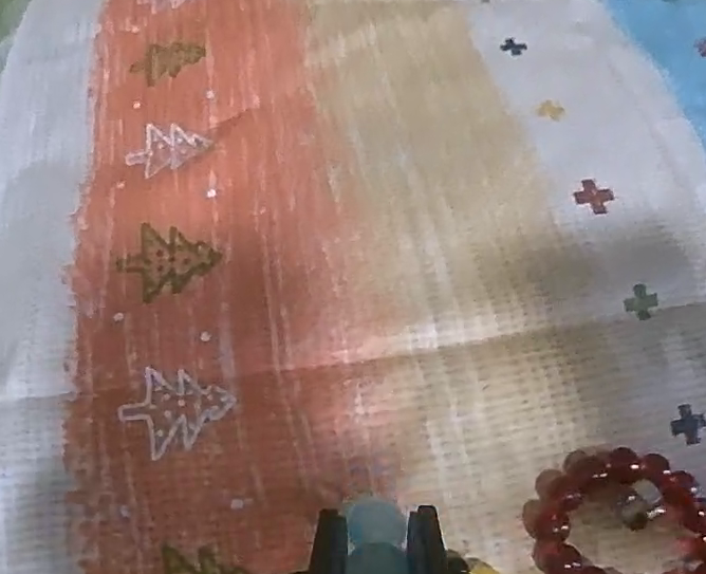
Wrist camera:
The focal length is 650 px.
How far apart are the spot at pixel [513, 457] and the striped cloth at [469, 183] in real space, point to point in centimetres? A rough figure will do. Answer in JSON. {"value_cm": 13}
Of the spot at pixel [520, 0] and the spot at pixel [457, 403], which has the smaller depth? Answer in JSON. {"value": "spot at pixel [457, 403]"}
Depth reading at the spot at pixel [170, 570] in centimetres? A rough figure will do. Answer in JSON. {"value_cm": 19}
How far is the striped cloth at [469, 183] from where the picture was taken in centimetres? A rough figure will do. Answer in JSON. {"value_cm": 29}
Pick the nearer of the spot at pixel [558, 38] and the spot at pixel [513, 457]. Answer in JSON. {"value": "spot at pixel [513, 457]"}
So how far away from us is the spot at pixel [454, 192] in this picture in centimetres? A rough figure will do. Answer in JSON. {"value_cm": 28}
